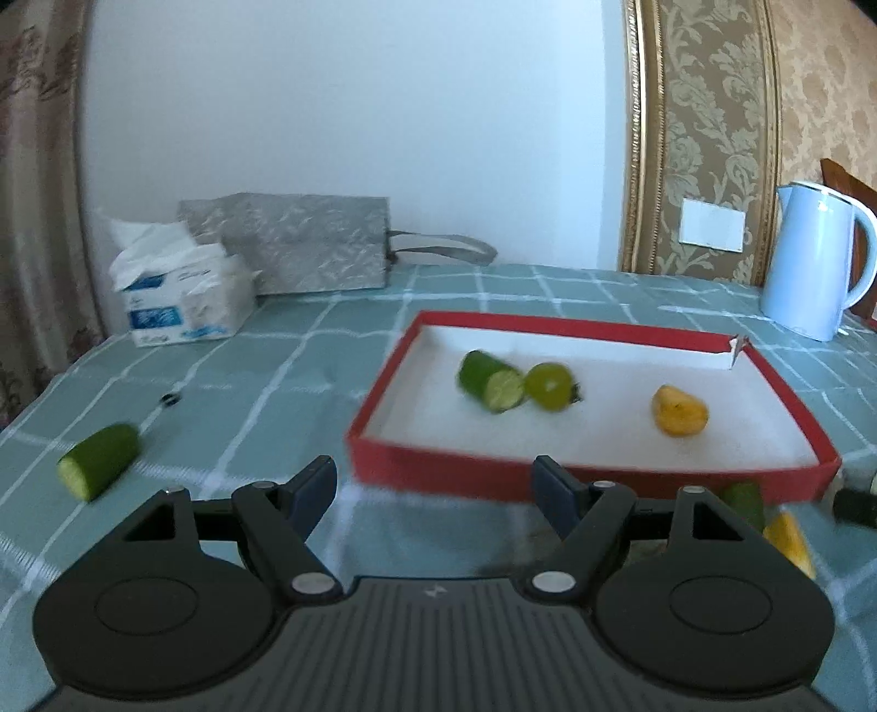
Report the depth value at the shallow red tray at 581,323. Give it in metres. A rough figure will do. 0.34
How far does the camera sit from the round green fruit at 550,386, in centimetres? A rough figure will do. 26
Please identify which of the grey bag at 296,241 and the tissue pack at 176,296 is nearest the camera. tissue pack
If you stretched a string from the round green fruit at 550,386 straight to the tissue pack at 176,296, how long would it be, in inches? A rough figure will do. 14
